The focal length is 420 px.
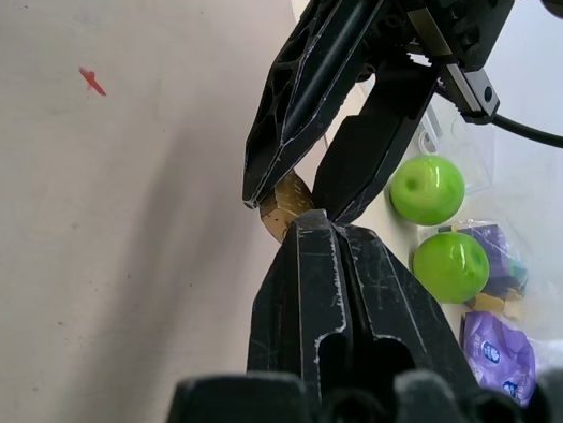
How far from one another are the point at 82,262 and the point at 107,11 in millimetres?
143

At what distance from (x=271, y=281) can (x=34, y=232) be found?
0.428ft

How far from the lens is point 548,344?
1.444 ft

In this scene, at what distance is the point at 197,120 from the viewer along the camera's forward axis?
0.26 metres

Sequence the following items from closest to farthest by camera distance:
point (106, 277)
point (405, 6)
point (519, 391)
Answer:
point (405, 6) → point (106, 277) → point (519, 391)

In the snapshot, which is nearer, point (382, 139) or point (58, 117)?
point (382, 139)

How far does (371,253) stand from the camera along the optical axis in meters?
0.07

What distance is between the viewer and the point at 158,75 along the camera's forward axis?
0.803ft

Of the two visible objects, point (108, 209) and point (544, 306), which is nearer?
point (108, 209)

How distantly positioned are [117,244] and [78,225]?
0.059ft

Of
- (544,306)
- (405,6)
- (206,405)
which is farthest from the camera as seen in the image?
(544,306)

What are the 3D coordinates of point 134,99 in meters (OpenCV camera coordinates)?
(-0.077, -0.059, 0.226)

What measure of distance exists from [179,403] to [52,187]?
0.15 metres

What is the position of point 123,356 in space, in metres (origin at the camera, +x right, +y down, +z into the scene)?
(-0.063, 0.059, 0.174)

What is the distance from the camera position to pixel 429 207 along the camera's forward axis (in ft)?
1.31

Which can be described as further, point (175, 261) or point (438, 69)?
point (175, 261)

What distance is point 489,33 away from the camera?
0.13 m

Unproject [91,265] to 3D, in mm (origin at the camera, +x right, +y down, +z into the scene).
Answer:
(-77, 22, 177)

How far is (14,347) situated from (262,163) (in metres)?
0.11

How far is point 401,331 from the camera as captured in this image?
0.202 ft

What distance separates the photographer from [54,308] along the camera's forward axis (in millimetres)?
160

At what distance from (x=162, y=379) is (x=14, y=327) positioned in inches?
2.45

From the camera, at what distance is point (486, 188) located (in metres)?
0.55
